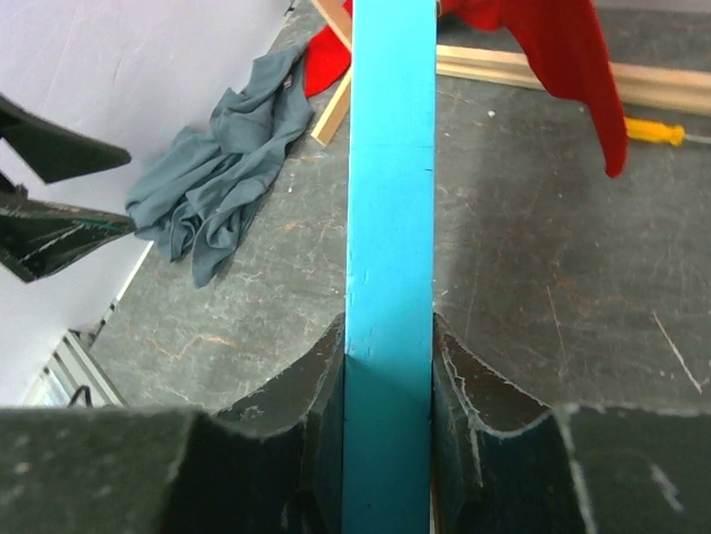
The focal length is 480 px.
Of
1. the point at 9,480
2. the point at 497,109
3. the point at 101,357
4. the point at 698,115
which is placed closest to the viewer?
the point at 9,480

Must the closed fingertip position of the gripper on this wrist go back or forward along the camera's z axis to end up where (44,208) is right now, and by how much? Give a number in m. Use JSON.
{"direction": "forward", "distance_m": 0.208}

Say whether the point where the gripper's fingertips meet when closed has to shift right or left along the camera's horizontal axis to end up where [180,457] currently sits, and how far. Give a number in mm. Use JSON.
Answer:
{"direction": "left", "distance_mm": 24}

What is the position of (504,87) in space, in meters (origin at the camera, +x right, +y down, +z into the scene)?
(0.169, -0.203, 0.529)

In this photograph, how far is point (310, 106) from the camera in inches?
27.89

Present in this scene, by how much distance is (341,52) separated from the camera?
693 mm

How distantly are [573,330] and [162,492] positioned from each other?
42.1cm

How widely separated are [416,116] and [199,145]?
27.79 inches

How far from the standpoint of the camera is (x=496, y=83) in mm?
538

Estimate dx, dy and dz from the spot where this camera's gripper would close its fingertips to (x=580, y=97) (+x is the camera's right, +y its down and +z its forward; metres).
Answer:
(0.171, -0.154, 0.224)

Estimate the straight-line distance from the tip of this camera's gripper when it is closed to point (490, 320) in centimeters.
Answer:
32.3

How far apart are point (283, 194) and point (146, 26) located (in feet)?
1.20

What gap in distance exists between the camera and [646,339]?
366 millimetres

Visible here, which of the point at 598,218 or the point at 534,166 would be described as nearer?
the point at 598,218

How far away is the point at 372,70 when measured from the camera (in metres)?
0.10

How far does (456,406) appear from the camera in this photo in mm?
76

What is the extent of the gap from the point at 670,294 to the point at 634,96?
7.55 inches

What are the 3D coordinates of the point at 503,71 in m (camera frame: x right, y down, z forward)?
(0.163, -0.213, 0.512)

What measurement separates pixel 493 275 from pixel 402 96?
1.252 ft

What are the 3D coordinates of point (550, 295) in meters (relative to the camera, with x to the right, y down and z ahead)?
(0.178, 0.026, 0.423)

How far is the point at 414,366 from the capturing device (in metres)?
0.10

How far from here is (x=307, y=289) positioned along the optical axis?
591 mm

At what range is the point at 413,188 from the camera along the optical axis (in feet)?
0.34

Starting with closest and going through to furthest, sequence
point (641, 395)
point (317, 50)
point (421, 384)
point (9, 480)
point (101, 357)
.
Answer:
point (9, 480)
point (421, 384)
point (641, 395)
point (317, 50)
point (101, 357)

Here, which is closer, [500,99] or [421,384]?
[421,384]

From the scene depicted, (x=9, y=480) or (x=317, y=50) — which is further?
(x=317, y=50)

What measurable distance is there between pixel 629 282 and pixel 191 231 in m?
0.60
